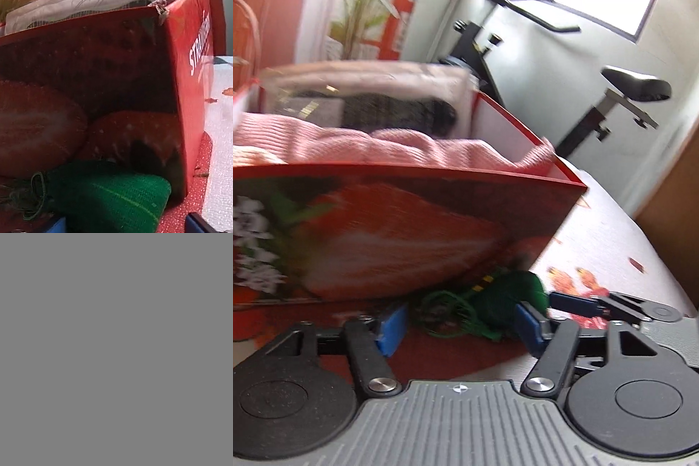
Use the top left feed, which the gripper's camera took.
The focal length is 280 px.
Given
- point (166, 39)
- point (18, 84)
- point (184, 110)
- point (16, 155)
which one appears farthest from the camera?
point (16, 155)

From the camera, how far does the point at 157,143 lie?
6.87 inches

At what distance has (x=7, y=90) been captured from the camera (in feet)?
0.653

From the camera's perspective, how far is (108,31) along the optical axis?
0.486ft

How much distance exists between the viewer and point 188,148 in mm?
184

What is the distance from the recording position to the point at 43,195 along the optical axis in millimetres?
191

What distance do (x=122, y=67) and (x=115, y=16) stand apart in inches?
1.14

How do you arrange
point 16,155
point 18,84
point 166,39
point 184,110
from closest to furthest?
point 166,39 → point 184,110 → point 18,84 → point 16,155

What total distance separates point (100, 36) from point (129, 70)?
0.024m

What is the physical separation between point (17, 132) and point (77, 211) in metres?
0.095

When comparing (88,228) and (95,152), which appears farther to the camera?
(95,152)

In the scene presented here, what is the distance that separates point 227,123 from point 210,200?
4.12 inches

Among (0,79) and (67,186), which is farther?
(0,79)

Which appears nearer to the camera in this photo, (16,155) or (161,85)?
(161,85)

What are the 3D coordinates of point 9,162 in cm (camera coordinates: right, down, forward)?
(-9.7, 4.0, 24.5)

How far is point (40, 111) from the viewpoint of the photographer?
197mm

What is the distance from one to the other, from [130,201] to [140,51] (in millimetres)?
81

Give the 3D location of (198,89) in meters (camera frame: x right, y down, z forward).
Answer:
(0.064, -0.022, 0.219)

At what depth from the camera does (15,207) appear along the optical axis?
226 mm

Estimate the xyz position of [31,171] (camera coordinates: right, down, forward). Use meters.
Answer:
(-0.074, 0.046, 0.239)

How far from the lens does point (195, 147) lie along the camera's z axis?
212 mm

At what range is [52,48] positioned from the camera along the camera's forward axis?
0.547ft

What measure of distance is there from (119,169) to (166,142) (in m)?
0.032
